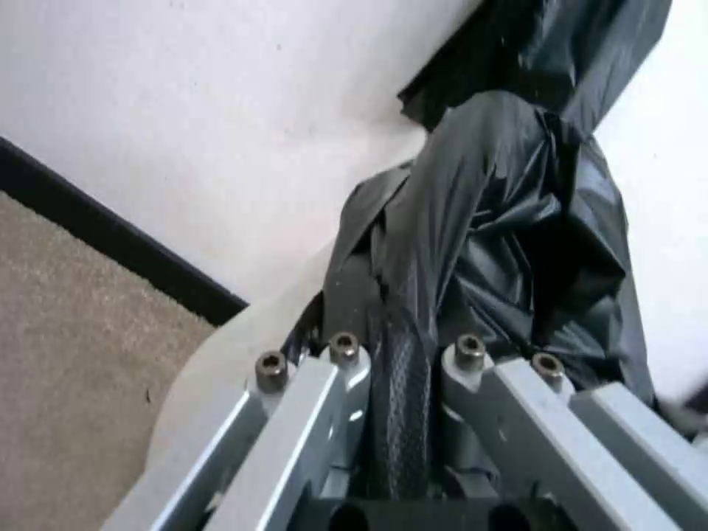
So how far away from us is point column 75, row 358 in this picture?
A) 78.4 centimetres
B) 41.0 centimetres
B)

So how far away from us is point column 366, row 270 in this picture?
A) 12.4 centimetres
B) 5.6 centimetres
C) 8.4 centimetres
A)

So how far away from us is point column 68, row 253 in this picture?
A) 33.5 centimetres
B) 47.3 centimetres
B)

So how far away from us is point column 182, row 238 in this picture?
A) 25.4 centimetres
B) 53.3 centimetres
B)

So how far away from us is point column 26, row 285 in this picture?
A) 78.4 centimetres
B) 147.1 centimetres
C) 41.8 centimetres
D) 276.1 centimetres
C)

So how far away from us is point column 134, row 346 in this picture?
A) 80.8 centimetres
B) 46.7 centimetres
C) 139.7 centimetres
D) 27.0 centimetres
B)

